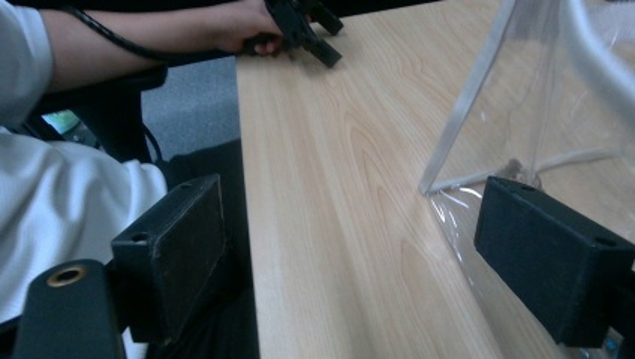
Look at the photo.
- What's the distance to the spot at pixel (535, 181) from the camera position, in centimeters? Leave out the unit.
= 30.1
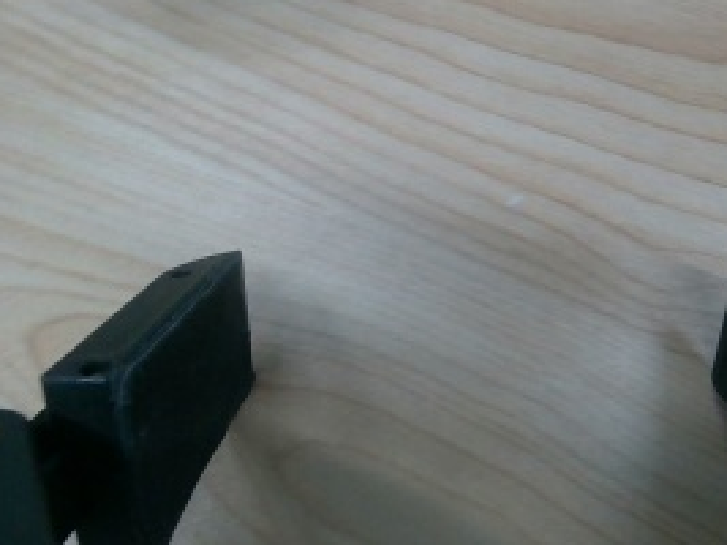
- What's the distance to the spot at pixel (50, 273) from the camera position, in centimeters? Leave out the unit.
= 11.9
